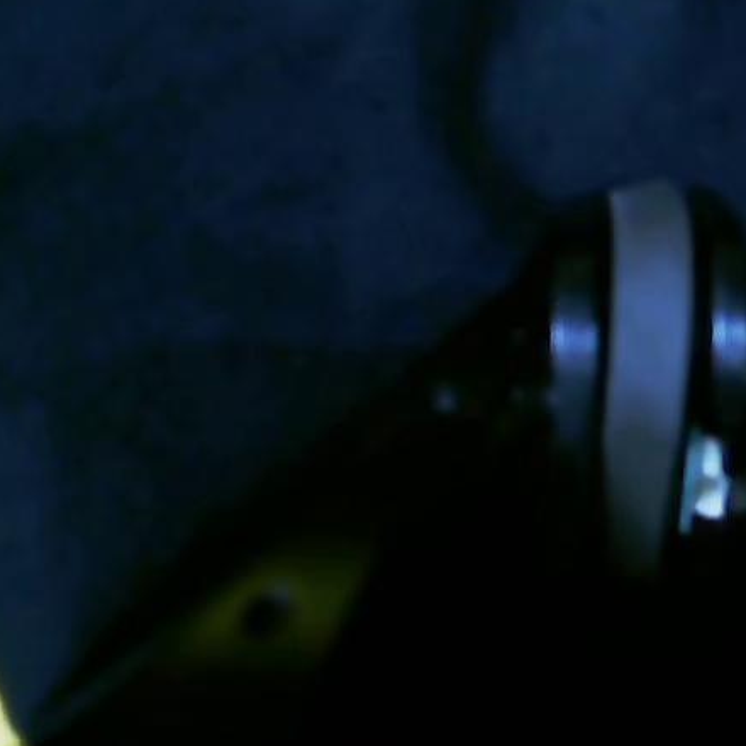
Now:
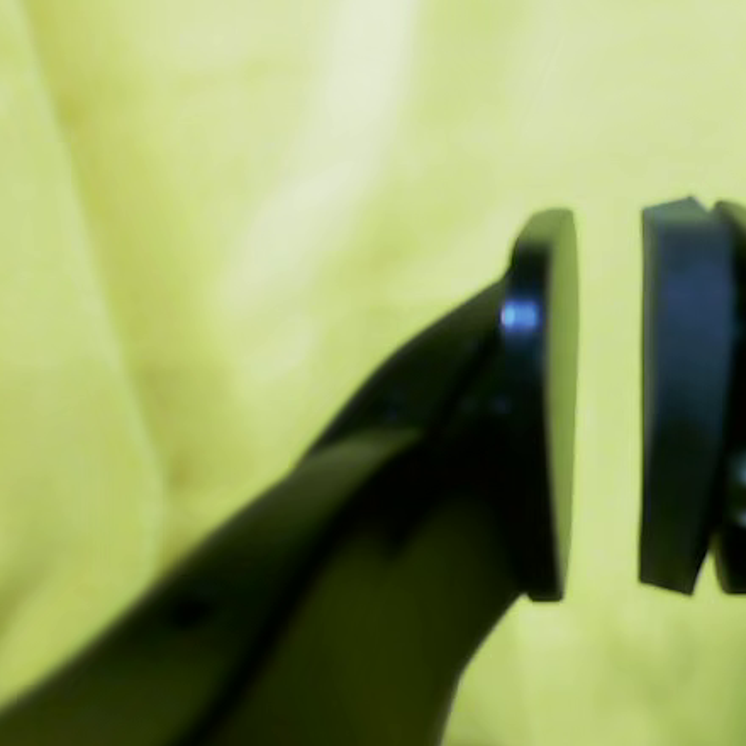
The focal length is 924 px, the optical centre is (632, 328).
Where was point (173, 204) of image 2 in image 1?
out of view
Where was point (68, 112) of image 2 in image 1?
out of view
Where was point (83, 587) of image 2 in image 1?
out of view
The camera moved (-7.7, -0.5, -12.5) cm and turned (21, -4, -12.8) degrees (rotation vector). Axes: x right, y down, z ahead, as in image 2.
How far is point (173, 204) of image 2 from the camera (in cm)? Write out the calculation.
Match in image 1: out of view, so can't triangulate
Depth by eye ≈ 20.9 cm
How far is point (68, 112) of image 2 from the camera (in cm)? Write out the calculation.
Match in image 1: out of view, so can't triangulate
Depth by eye ≈ 20.8 cm
